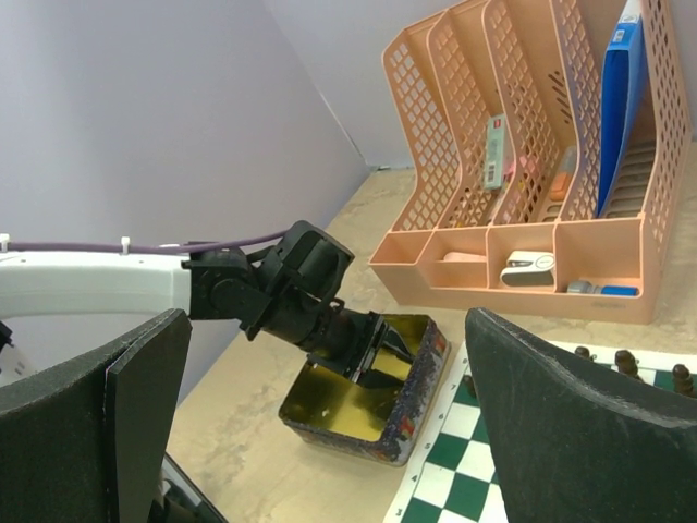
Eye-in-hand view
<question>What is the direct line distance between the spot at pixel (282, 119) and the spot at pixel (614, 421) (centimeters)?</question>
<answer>Around 95.9 cm, point to point.</answer>
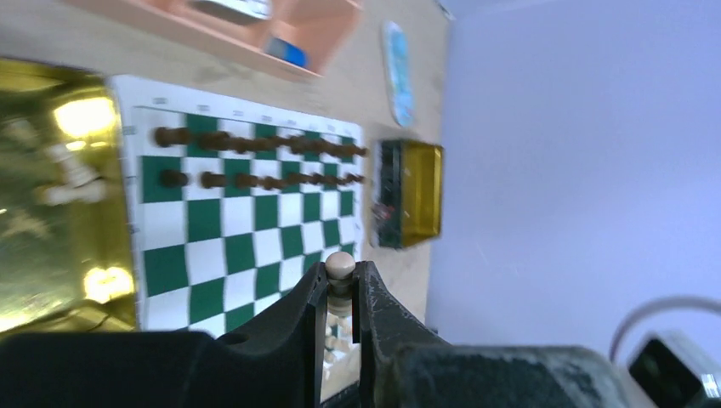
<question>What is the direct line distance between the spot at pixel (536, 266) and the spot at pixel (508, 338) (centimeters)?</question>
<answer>Around 16.4 cm, point to point.</answer>
